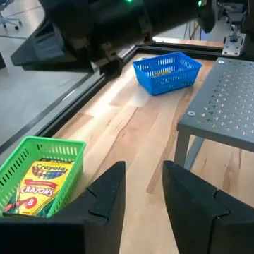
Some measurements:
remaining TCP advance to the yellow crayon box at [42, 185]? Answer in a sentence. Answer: Looking down the gripper's axis, the fingertips are behind the yellow crayon box at [42, 185] by 195 millimeters.
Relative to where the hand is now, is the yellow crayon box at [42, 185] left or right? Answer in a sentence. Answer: Compared with the jaws, the yellow crayon box at [42, 185] is off to the left.
